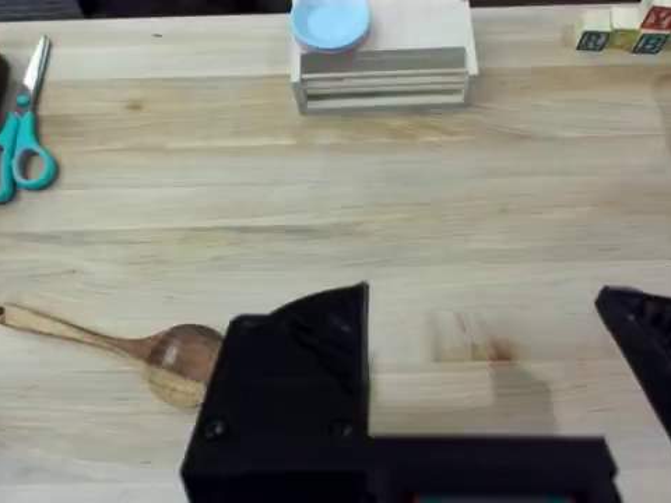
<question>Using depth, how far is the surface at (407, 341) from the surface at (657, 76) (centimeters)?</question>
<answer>roughly 40.3 centimeters</answer>
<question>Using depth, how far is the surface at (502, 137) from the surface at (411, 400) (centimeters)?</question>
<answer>roughly 28.4 centimeters</answer>
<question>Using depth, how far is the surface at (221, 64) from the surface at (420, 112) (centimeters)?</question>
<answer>roughly 23.0 centimeters</answer>
